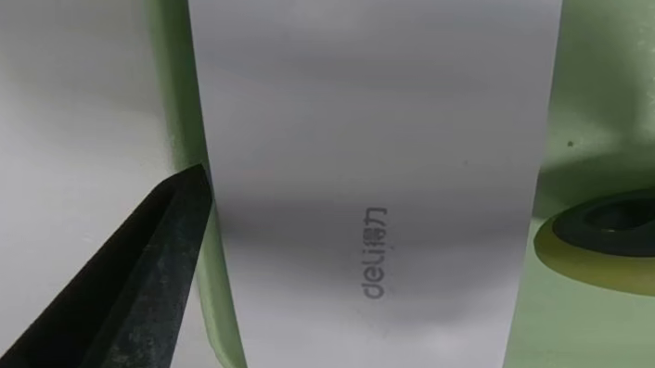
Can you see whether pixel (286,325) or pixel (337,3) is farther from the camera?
Pixel (286,325)

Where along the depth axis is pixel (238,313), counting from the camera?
13 cm

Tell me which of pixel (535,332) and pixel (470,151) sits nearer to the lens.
Pixel (470,151)

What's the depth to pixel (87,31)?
14 cm

